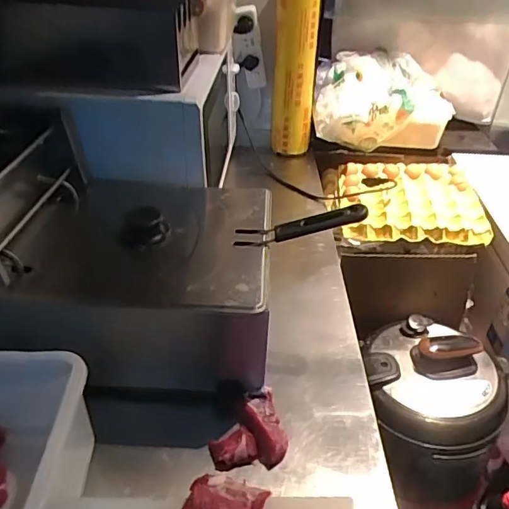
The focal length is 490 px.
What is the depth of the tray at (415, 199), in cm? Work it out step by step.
Edge pixels: (339, 204), (482, 205)
Physical size ≈ 31.0 cm
Size in the image = √((482 - 339)² + (205 - 204)²) = 143 px
Distance = focal length · physical size / size in the image = 490 · 31.0 / 143 = 106.2 cm
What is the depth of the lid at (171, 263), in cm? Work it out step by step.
Edge pixels: (76, 241), (268, 250)
Physical size ≈ 25.6 cm
Size in the image = √((268 - 76)² + (250 - 241)²) = 192 px
Distance = focal length · physical size / size in the image = 490 · 25.6 / 192 = 65.3 cm
